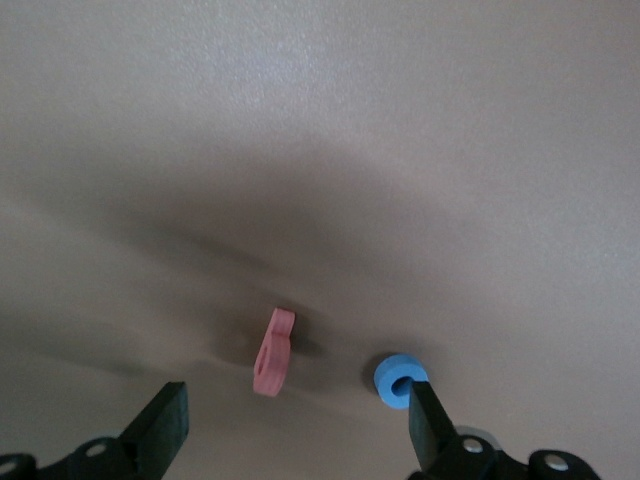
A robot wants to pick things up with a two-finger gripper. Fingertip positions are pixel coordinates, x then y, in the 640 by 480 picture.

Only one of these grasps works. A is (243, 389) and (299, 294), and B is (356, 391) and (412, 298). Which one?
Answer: A

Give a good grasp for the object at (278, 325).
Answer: [[239, 326], [309, 352]]

